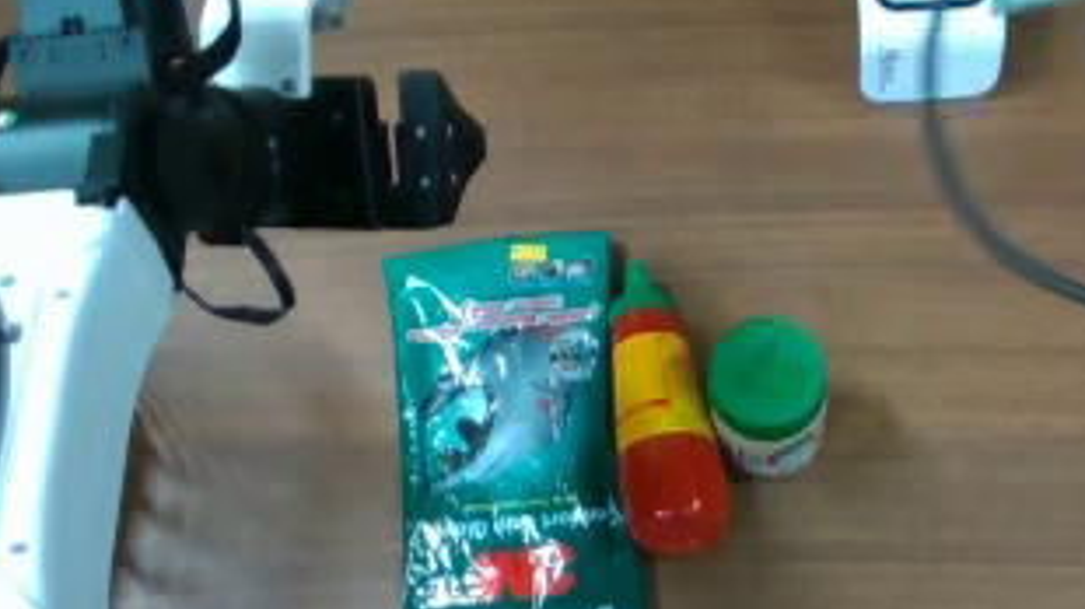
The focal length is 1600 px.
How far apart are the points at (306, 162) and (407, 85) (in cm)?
5.9
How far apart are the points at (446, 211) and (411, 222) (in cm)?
1.7
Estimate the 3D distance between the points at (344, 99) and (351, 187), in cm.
3.7
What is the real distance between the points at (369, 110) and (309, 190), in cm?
4.4
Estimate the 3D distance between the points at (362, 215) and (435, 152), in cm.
4.3
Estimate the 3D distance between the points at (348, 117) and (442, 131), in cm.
4.1
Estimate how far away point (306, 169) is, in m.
0.689
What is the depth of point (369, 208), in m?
0.701
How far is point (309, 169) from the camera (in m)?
0.691
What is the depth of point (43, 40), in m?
0.585
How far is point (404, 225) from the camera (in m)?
0.721
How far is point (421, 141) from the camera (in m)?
0.706
